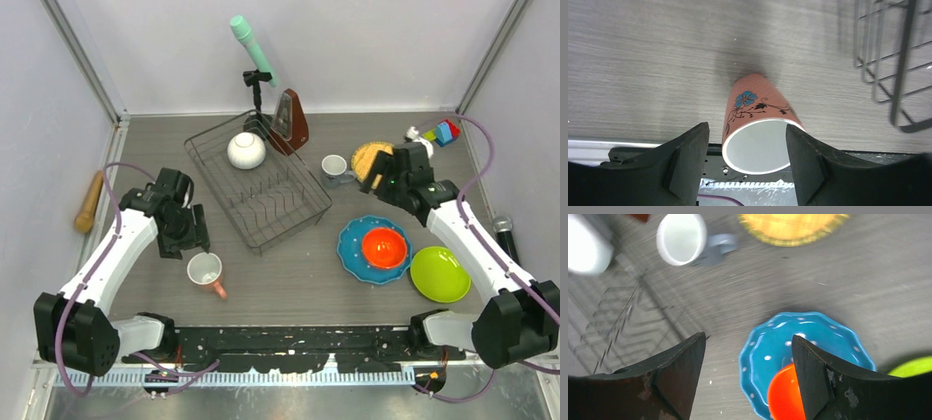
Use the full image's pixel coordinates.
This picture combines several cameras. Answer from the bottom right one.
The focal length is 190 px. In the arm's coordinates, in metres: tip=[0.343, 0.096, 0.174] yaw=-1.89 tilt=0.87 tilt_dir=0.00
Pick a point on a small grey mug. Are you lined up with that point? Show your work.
Small grey mug: pixel (681, 244)
Going straight down, the gripper lands at: (781, 322)
Gap right in the image ≈ -0.121 m
Gap up in the image ≈ 0.108 m
Image right, in the arm's axes = (cos(yaw), sin(yaw)) = (cos(-1.89), sin(-1.89)) = (-0.314, -0.949)
Image up, in the arm's axes = (-sin(yaw), cos(yaw)) = (0.949, -0.314)
Move = gap right × image right + gap up × image up = -0.121 × (-0.314, -0.949) + 0.108 × (0.949, -0.314) = (0.140, 0.081) m
Goal = tip + move = (0.343, 0.096) + (0.140, 0.081) = (0.483, 0.177) m
Length of the move = √(0.140² + 0.081²) = 0.162 m
Lined up (within 0.02 m)? 0.162 ≥ 0.02, so no
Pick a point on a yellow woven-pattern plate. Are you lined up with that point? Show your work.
Yellow woven-pattern plate: pixel (791, 224)
Going straight down, the gripper lands at: (781, 322)
Gap right in the image ≈ 0.014 m
Gap up in the image ≈ 0.139 m
Image right, in the arm's axes = (cos(yaw), sin(yaw)) = (cos(-1.89), sin(-1.89)) = (-0.314, -0.949)
Image up, in the arm's axes = (-sin(yaw), cos(yaw)) = (0.949, -0.314)
Move = gap right × image right + gap up × image up = 0.014 × (-0.314, -0.949) + 0.139 × (0.949, -0.314) = (0.128, -0.057) m
Goal = tip + move = (0.343, 0.096) + (0.128, -0.057) = (0.471, 0.039) m
Length of the move = √(0.128² + (-0.057)²) = 0.140 m
Lined up (within 0.02 m)? 0.140 ≥ 0.02, so no
